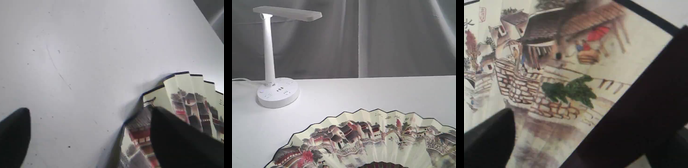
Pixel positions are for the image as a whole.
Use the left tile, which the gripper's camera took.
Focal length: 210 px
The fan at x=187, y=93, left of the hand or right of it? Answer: Right for the fan at x=187, y=93.
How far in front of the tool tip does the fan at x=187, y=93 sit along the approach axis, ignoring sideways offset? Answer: Looks like 23.1cm.
